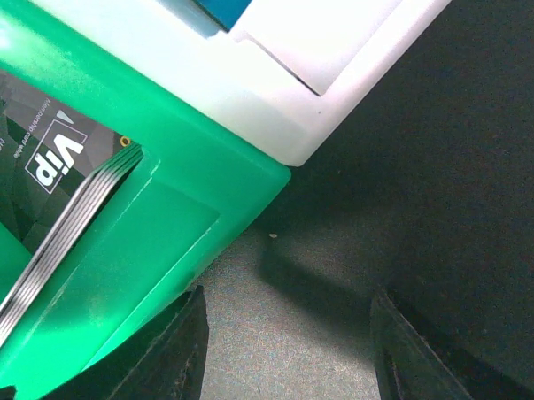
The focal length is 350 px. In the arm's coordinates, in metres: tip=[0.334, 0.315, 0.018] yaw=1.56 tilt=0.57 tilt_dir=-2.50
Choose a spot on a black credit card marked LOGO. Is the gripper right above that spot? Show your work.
Black credit card marked LOGO: at (62, 142)
Going straight down, the gripper lands at: (301, 297)
Gap right in the picture ≈ -0.088 m
Gap up in the picture ≈ 0.050 m
Picture right, in the arm's axes = (cos(yaw), sin(yaw)) = (cos(1.56), sin(1.56)) = (0.011, 1.000)
Picture up, in the arm's axes = (-sin(yaw), cos(yaw)) = (-1.000, 0.011)
Move = gap right × picture right + gap up × picture up = -0.088 × (0.011, 1.000) + 0.050 × (-1.000, 0.011) = (-0.051, -0.087) m
Goal = tip + move = (0.334, 0.315) + (-0.051, -0.087) = (0.283, 0.228) m
Distance to move = √((-0.051)² + (-0.087)²) = 0.101 m
Lined up (within 0.02 m)? 0.101 ≥ 0.02, so no
